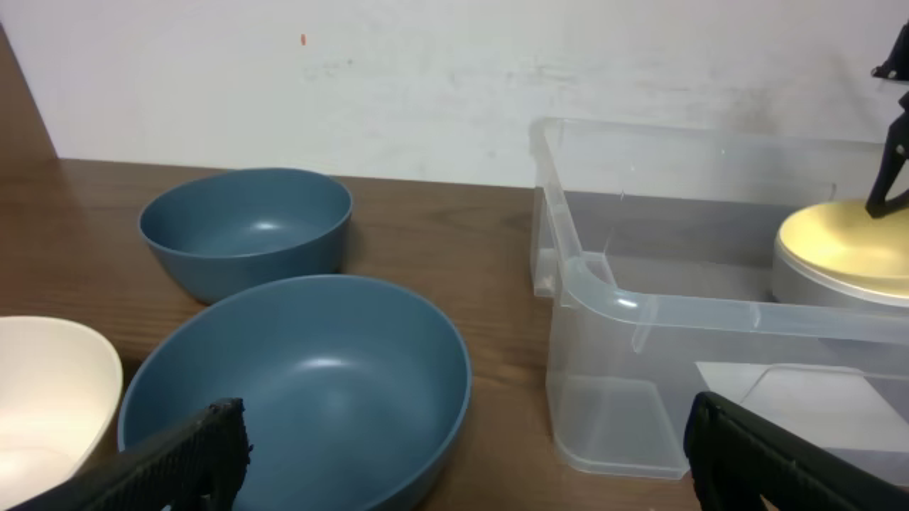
If the gripper moves 0.5 m in the direction it points, is it still short of the blue bowl at pixel <245, 229>, or not?
Nope
Would you say the blue bowl at pixel <245, 229> is left or right of the gripper?
For the blue bowl at pixel <245, 229>, it's left.
